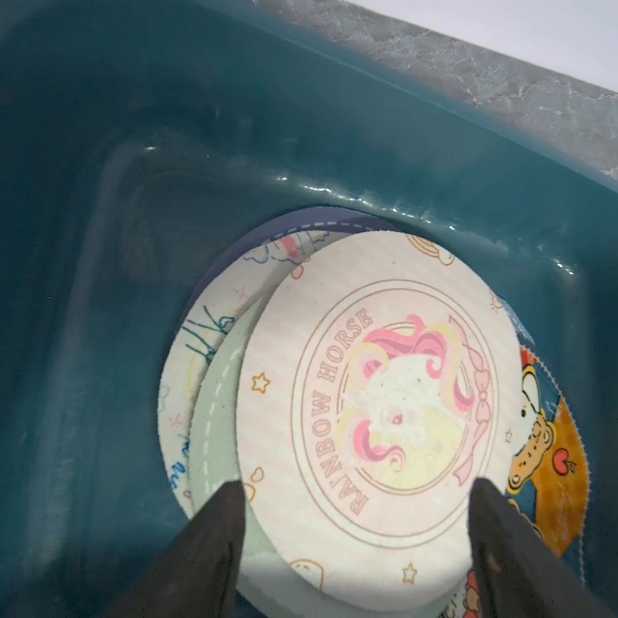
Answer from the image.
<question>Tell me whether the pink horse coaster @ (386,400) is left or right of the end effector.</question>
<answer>right</answer>
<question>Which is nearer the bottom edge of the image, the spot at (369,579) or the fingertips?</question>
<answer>the spot at (369,579)</answer>
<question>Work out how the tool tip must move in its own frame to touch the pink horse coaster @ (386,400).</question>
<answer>right: 2.0 centimeters, down: 3.4 centimeters, forward: 7.6 centimeters</answer>
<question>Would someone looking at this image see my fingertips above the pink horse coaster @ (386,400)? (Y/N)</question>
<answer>N</answer>
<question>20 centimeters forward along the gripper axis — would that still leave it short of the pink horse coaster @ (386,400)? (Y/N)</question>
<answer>N</answer>
